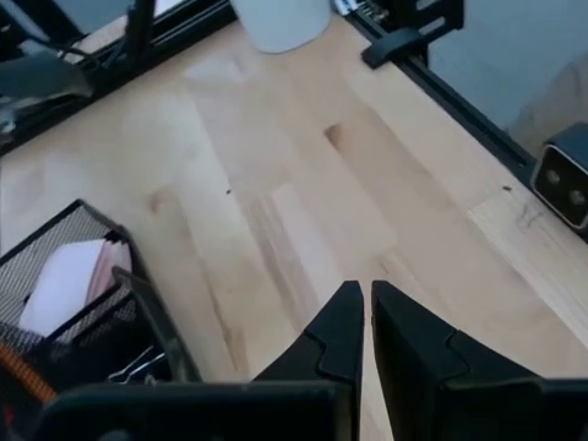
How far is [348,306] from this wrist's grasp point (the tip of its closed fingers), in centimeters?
2.4

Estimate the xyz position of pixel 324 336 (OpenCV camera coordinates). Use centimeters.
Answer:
(0.6, 2.1, 7.2)

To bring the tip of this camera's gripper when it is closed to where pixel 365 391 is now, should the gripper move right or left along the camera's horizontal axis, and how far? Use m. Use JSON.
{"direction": "right", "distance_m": 0.023}

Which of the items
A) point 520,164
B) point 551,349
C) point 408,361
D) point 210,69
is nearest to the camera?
point 408,361

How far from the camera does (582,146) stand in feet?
0.646

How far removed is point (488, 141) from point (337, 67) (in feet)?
0.555

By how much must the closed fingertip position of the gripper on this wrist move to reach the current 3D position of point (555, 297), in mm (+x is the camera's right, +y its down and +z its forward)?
(128, 23, 101)

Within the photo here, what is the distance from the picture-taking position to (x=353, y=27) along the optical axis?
0.410m

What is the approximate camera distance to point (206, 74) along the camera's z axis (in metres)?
0.455

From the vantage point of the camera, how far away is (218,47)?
1.561 feet

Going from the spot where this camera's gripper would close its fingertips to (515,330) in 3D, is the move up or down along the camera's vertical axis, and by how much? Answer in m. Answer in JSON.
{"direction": "down", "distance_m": 0.041}

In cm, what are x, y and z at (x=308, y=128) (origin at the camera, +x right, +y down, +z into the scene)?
(1.3, -8.3, 35.7)

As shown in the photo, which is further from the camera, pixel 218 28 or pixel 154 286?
pixel 218 28

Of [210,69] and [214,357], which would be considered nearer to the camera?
[214,357]

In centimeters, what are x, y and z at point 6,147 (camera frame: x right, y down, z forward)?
(-34.5, -8.8, 50.4)

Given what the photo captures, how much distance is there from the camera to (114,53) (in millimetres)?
494

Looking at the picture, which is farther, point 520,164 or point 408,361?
point 520,164

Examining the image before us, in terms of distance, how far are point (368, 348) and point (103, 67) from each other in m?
0.452

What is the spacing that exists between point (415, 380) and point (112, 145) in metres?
0.448

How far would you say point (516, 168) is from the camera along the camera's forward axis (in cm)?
26.4

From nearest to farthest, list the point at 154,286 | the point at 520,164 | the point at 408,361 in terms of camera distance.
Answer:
1. the point at 408,361
2. the point at 520,164
3. the point at 154,286

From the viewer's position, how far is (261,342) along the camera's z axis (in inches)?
10.48

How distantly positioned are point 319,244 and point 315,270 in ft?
0.067

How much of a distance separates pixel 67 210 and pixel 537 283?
370 millimetres

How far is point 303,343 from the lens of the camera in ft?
0.229

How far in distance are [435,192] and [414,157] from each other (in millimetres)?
37

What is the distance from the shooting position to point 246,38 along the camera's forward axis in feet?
1.527
